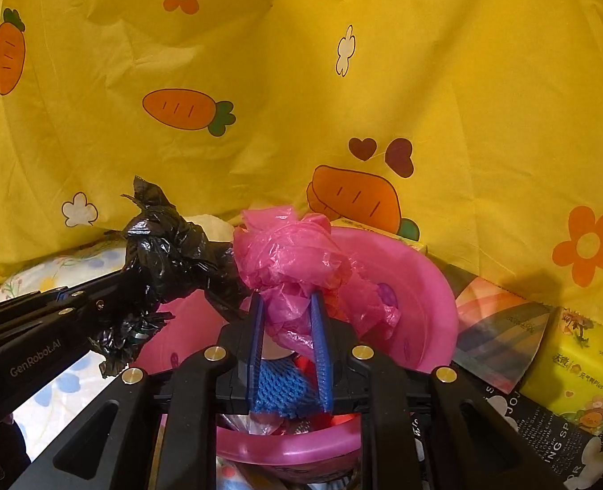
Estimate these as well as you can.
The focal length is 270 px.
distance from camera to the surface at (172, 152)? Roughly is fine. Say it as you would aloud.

forty-five centimetres

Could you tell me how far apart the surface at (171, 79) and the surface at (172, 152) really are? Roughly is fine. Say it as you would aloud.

fourteen centimetres

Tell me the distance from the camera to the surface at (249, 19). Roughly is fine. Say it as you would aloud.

thirty-five centimetres

